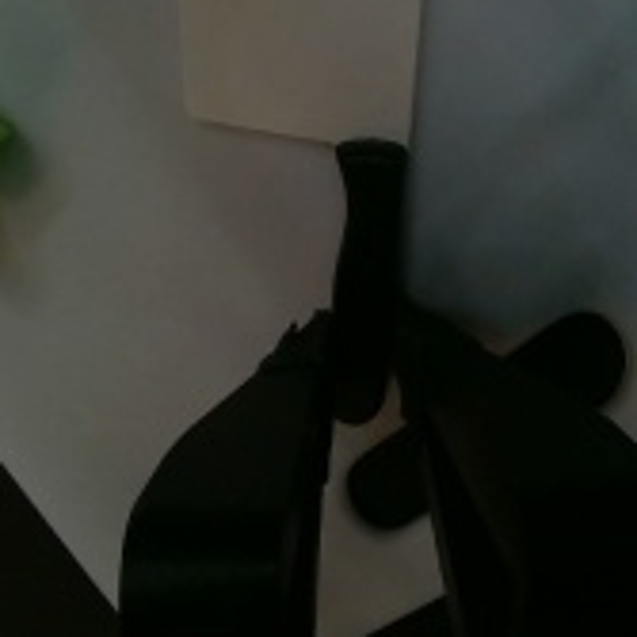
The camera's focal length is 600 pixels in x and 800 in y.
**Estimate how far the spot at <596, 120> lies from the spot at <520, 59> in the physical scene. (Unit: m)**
0.017

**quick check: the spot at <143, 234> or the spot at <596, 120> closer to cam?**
spot at <596, 120>

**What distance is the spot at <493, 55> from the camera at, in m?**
0.111

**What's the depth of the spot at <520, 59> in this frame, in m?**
0.110

